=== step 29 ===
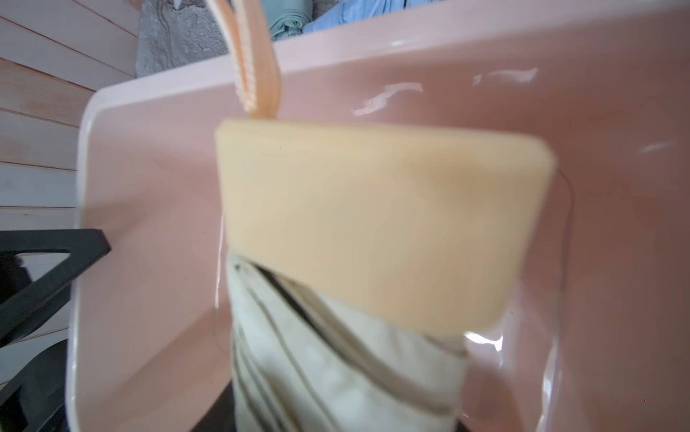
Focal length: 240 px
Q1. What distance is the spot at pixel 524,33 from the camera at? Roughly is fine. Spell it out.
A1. Six centimetres

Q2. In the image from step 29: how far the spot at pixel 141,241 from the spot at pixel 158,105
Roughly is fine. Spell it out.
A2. Ten centimetres

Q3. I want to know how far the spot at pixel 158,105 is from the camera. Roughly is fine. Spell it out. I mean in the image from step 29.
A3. Fifteen centimetres

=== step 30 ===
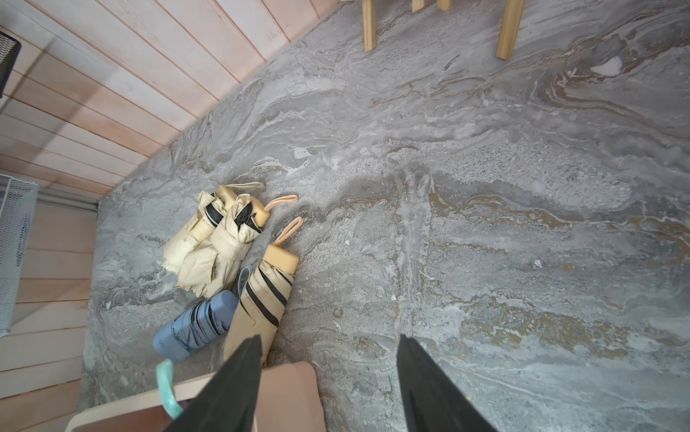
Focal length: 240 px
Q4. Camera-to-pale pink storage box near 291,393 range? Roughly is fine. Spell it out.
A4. Twenty-five centimetres

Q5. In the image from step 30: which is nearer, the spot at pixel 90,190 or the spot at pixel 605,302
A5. The spot at pixel 605,302

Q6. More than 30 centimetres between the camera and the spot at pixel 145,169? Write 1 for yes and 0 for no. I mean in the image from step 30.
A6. 1

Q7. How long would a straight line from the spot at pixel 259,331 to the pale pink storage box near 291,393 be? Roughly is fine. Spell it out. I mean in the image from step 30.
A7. Nine centimetres

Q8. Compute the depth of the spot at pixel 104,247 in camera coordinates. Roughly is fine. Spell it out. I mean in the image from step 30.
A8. Sixty-six centimetres

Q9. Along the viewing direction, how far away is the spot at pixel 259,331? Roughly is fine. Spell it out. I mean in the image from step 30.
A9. Thirty-two centimetres

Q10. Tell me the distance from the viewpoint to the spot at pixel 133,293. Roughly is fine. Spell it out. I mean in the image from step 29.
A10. Nineteen centimetres

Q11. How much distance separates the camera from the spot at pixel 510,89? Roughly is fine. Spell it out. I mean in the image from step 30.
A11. Twenty-eight centimetres

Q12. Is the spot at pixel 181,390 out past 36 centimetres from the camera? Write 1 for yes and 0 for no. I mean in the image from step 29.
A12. 0

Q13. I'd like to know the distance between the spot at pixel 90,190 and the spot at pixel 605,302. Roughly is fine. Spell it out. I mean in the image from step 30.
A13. One hundred eight centimetres

